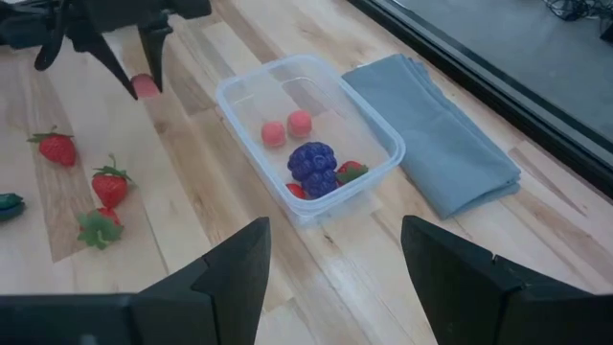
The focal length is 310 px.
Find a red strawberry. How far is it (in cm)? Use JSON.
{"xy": [351, 169], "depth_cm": 32.2}
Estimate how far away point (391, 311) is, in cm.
27.7
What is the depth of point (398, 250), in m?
0.310
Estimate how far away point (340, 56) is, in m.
0.483
